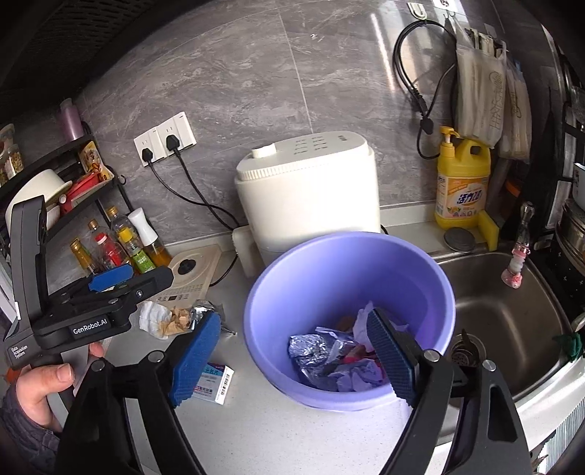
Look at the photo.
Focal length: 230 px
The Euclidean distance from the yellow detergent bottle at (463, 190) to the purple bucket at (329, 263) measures 0.362 m.
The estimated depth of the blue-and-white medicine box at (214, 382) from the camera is 0.281 m.
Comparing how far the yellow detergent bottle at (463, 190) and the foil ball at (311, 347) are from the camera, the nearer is the foil ball.
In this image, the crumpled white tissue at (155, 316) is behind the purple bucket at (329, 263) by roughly 0.141 m.
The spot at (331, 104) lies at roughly 0.373 m from the camera.
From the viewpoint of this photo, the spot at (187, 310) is 0.410 m away.
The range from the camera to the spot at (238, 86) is 0.357 m.
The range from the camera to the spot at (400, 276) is 0.237 m.
